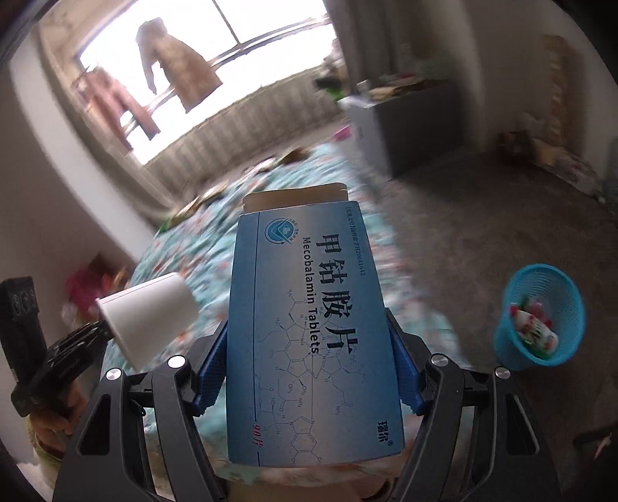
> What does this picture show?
A gripper holds a blue box of mecobalamin tablets in a bedroom, with a patterned bed, clothes hanging by a window and a blue bin on the floor.
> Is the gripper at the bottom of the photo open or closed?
Partly open, around a box
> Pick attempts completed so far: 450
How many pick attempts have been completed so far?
So far, 450 pick attempts have been completed.
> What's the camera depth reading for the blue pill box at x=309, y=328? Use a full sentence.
From the lens, the blue pill box at x=309, y=328 is about 4 in away.
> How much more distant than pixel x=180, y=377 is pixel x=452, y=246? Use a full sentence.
The front-to-back separation from pixel x=180, y=377 back to pixel x=452, y=246 is 27 in.
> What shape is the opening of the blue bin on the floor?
The bin's opening is round.
